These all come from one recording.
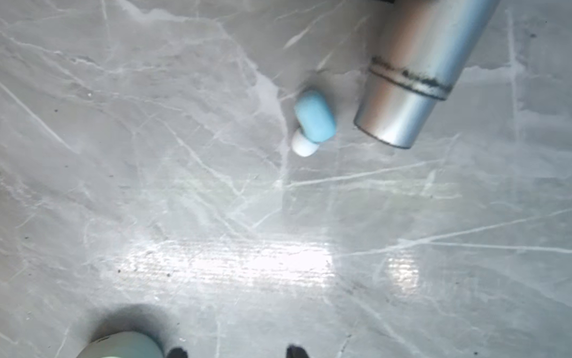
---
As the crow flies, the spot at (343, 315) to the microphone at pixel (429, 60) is 13.0 cm.
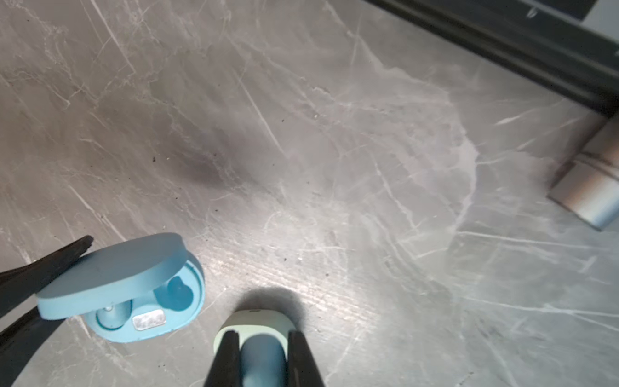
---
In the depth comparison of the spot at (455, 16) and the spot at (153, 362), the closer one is the spot at (455, 16).
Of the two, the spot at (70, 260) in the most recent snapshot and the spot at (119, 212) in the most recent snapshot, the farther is the spot at (119, 212) in the most recent snapshot.
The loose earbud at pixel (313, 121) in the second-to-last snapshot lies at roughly 15.6 cm from the camera.
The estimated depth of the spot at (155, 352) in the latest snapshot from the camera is 26.3 cm.
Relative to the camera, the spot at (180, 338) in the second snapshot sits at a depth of 25.5 cm.
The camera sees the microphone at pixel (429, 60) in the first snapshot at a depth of 13.0 cm.
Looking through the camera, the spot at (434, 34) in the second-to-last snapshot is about 12.6 cm away.
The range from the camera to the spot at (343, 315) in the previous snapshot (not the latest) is 20.3 cm.
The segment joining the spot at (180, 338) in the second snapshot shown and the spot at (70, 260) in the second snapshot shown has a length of 16.4 cm.
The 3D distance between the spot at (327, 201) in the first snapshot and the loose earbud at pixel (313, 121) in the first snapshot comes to 4.3 cm.
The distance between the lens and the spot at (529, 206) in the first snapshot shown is 17.7 cm.
